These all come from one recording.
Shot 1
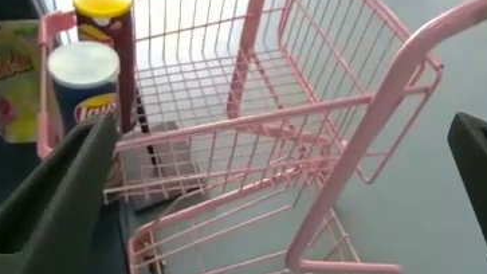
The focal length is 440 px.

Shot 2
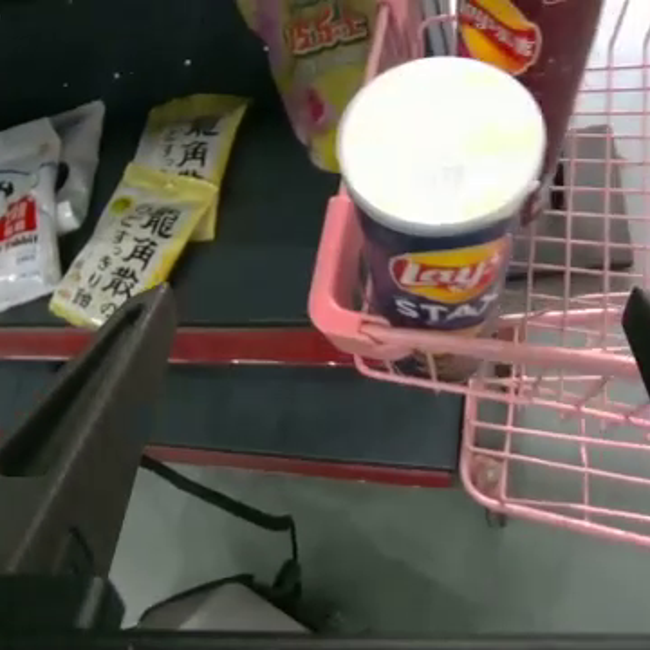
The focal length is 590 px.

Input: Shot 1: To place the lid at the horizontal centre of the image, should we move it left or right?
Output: Right.
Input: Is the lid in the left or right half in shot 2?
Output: Right.
